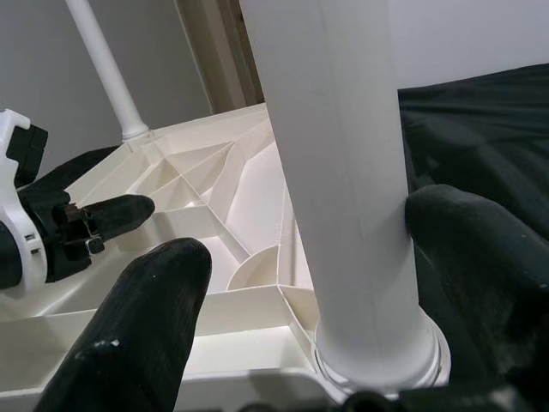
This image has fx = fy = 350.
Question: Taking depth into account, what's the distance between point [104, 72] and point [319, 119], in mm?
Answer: 571 millimeters

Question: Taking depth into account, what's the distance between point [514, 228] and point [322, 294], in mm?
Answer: 59 millimeters

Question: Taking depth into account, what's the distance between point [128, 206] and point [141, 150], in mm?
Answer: 290 millimeters

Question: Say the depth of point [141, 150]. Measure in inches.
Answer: 21.3 inches

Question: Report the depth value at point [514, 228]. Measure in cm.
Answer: 6.8 centimeters

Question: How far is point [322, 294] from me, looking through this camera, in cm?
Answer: 11.2 centimeters

